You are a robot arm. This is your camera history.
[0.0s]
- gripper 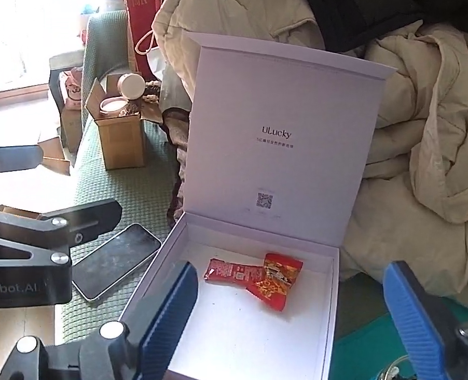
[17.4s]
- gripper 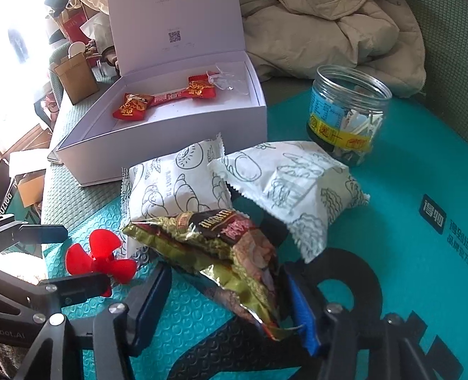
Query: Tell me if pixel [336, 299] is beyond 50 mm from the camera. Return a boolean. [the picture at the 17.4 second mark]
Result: true
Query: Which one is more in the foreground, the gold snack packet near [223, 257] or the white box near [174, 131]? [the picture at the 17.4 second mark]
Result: the gold snack packet
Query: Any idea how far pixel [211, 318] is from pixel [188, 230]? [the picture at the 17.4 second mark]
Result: ~71 mm
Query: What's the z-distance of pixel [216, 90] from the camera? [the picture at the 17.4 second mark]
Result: ~318 mm
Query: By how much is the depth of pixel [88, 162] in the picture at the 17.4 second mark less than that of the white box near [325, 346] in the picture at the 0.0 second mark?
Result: 121 mm
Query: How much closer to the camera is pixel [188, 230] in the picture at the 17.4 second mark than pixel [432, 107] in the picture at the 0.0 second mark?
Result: 227 mm
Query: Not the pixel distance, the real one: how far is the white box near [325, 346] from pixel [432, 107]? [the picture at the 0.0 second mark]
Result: ~311 mm
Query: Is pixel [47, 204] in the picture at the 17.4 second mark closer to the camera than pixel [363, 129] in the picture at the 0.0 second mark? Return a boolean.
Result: true
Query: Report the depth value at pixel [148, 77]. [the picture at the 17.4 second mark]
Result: ~326 mm
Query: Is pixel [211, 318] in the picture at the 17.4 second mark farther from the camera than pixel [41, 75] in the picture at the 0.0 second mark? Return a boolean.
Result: false
